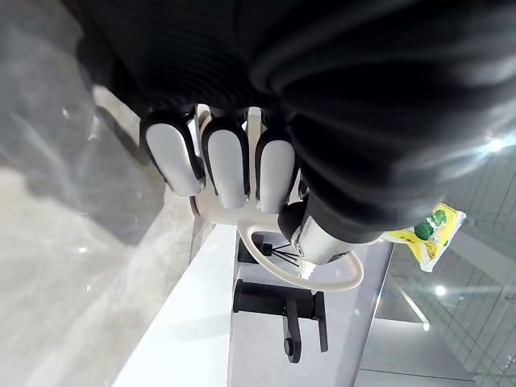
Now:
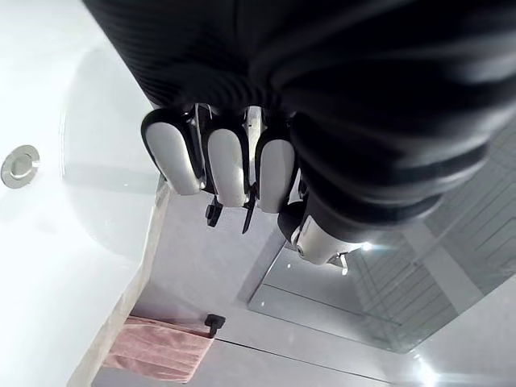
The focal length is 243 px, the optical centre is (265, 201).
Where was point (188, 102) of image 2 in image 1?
on the gripper
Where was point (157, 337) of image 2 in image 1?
out of view
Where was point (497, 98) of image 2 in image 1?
on the gripper
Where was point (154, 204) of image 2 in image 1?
[230, 342]
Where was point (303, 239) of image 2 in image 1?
on the gripper
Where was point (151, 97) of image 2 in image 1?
on the gripper
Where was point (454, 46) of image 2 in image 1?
on the gripper
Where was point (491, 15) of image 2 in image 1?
on the gripper
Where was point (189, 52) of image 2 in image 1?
on the gripper
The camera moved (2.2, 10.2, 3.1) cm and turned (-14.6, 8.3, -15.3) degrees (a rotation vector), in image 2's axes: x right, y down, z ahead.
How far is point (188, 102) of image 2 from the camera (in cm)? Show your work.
Same point in image 1: it moves with the camera, so can't triangulate
Depth by eye ≈ 8.5 cm
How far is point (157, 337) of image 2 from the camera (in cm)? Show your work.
Same point in image 1: out of view, so can't triangulate
Depth by eye ≈ 80.9 cm
